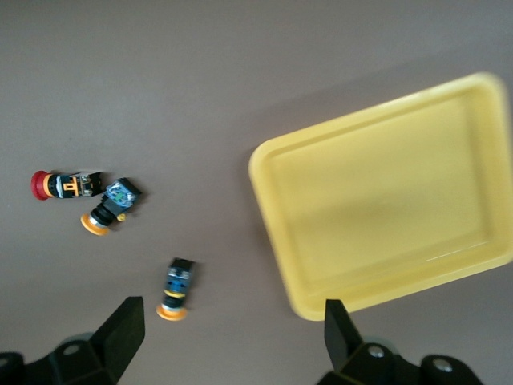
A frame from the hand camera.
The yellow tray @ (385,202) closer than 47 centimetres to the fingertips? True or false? true
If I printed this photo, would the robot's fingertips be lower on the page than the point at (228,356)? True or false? false
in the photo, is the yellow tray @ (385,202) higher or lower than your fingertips higher
